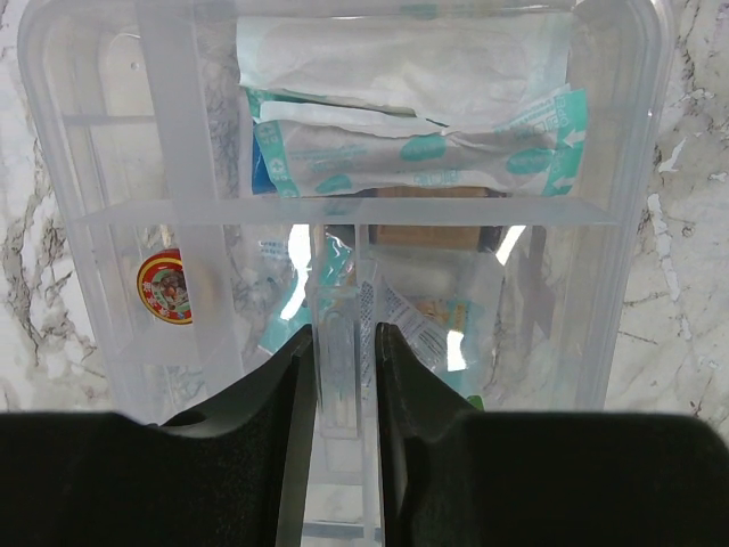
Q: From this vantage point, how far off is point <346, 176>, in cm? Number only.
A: 12.0
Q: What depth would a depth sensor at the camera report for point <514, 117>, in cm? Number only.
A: 11.3
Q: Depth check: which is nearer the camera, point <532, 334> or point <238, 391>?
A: point <238, 391>
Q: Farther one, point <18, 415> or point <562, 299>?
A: point <562, 299>
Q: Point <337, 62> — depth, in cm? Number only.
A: 11.7
